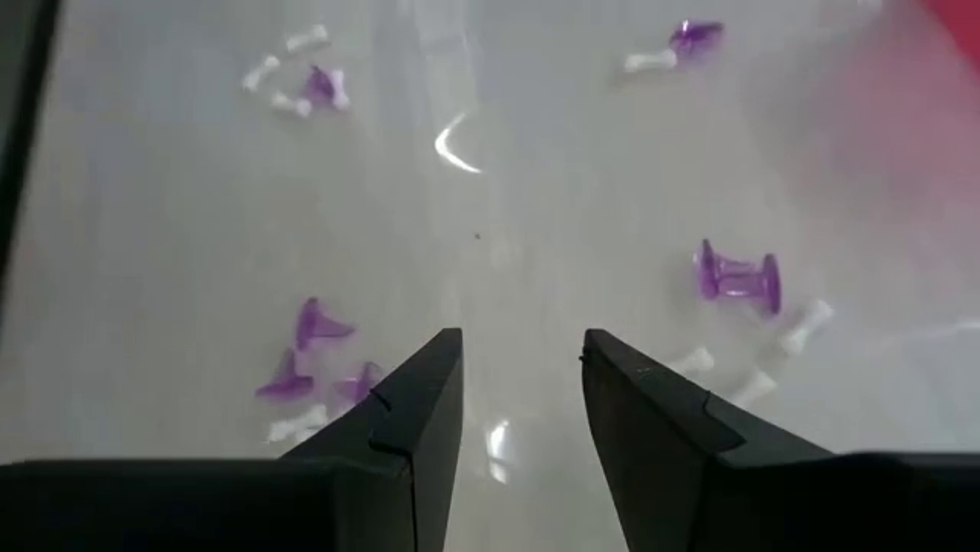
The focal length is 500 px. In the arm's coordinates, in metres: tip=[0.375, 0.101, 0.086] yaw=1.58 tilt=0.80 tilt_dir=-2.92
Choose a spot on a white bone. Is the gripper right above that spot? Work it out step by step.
White bone: at (818, 313)
Going straight down, the gripper lands at: (566, 415)
Offset right in the picture ≈ 0.097 m
Offset up in the picture ≈ 0.035 m
Picture right, in the arm's axes = (cos(yaw), sin(yaw)) = (cos(1.58), sin(1.58)) = (-0.009, 1.000)
Picture up, in the arm's axes = (-sin(yaw), cos(yaw)) = (-1.000, -0.009)
Move = offset right × picture right + offset up × picture up = 0.097 × (-0.009, 1.000) + 0.035 × (-1.000, -0.009) = (-0.036, 0.097) m
New position = tip + move = (0.375, 0.101) + (-0.036, 0.097) = (0.339, 0.198) m
Distance to move = √((-0.036)² + 0.097²) = 0.103 m
Lined up (within 0.02 m)? 0.103 ≥ 0.02, so no
